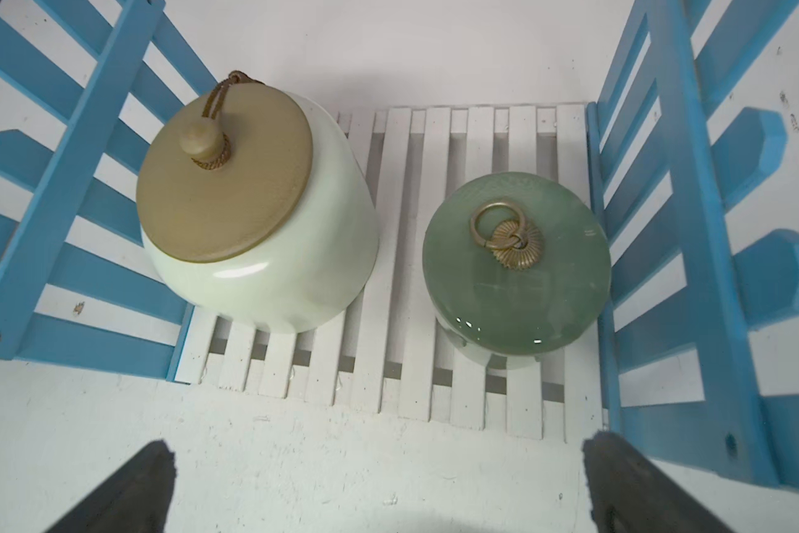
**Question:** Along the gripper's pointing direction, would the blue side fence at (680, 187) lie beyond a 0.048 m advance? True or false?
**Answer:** true

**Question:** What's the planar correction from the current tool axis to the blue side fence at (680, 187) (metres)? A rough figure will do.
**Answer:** 0.12 m right, then 0.03 m up

